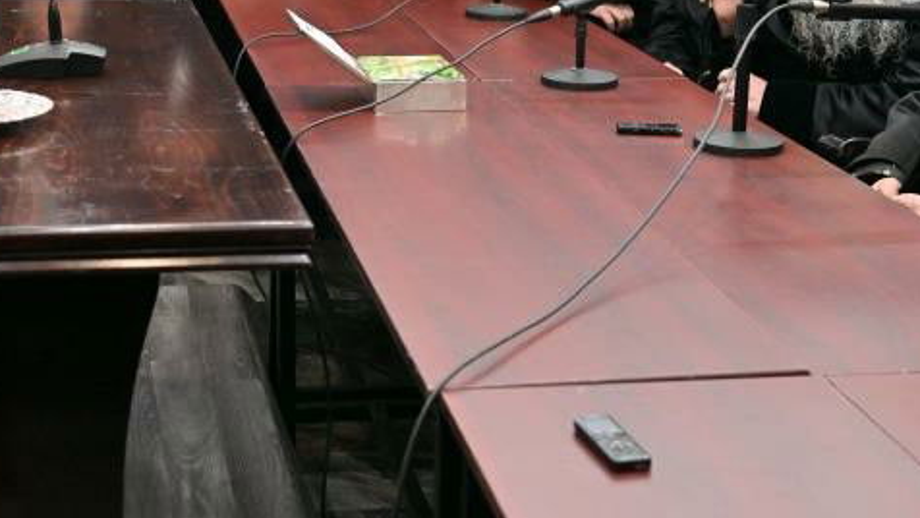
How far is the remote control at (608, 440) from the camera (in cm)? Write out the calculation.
Edges: (584, 414), (644, 473)
Real size across the view ≈ 7.6 cm
Apparent size = √((644 - 584)² + (473 - 414)²) = 84 px
Focal length ≈ 1870 px
Distance from the camera = focal length × real size / apparent size = 1870 × 7.6 / 84 = 169.2 cm
